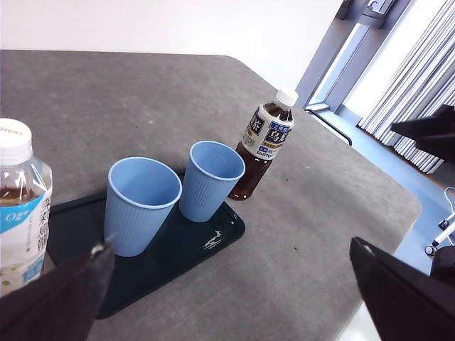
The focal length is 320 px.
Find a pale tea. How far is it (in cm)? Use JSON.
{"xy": [21, 206], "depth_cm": 22.1}
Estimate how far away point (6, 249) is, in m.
0.24
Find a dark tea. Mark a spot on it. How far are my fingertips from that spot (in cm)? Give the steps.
Where the fingertips would meet: pixel (235, 248), depth ~ 12.3 cm
Dark tea: pixel (264, 150), depth ~ 51.9 cm
Forward = object depth - fingertip depth = 51.9 - 12.3 = 39.6 cm
Right of the fingertips ~ 5.1 cm
Down from the fingertips ~ -6.2 cm
Distance = sqrt(forward**2 + right**2 + down**2) = sqrt(39.6**2 + 5.1**2 + (-6.2)**2) = 40.4 cm
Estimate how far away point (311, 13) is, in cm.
138.7
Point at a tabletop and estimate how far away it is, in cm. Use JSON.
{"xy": [142, 100], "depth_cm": 71.7}
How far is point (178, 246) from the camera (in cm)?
45.8
